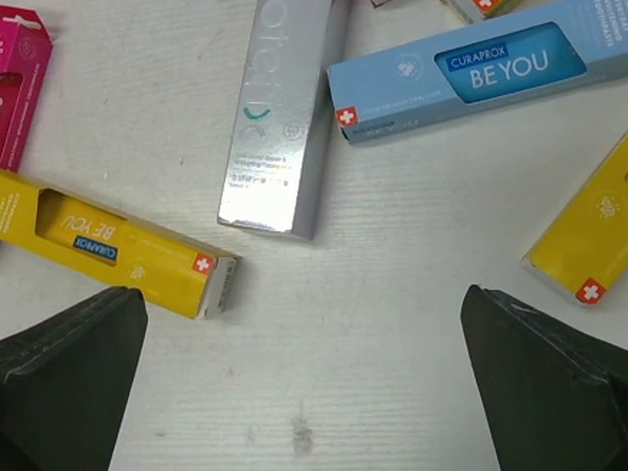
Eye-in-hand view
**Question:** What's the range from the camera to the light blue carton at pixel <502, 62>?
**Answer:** Roughly 288 mm

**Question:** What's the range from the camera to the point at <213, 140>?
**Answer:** Roughly 348 mm

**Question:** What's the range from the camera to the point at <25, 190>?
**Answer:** Roughly 337 mm

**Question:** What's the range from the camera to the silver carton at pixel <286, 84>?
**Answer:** Roughly 299 mm

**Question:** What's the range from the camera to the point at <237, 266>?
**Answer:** Roughly 335 mm

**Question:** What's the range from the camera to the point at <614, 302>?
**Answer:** Roughly 287 mm

